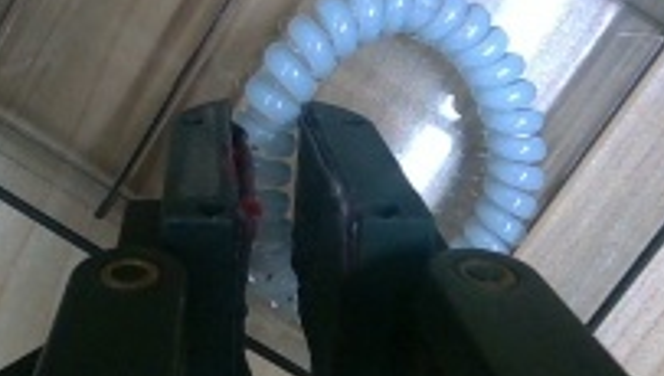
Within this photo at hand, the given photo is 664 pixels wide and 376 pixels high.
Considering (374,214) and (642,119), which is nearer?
(374,214)

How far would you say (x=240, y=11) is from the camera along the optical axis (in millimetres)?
120

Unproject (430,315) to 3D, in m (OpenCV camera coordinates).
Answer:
(0.009, 0.013, 0.075)

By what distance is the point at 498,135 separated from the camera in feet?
0.343

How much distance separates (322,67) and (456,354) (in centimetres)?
4.4

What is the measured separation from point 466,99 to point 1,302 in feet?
0.307

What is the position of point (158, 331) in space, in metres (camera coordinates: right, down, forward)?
(-0.015, 0.013, 0.062)

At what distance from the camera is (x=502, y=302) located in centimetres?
7.1

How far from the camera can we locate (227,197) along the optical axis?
7.8 centimetres

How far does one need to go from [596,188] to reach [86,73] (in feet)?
0.298

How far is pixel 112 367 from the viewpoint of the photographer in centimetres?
5.7

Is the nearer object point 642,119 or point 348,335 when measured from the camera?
point 348,335

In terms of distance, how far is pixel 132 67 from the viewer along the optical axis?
0.396ft

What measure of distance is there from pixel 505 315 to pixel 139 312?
0.109 ft

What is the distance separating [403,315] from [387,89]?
0.054 m

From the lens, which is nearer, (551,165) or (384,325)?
(384,325)

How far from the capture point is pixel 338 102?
12.5cm

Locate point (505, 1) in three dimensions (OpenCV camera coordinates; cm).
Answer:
(2.8, -3.1, 12.3)

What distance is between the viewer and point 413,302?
3.14 inches

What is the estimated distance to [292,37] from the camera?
0.316 feet

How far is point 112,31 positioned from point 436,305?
77 mm
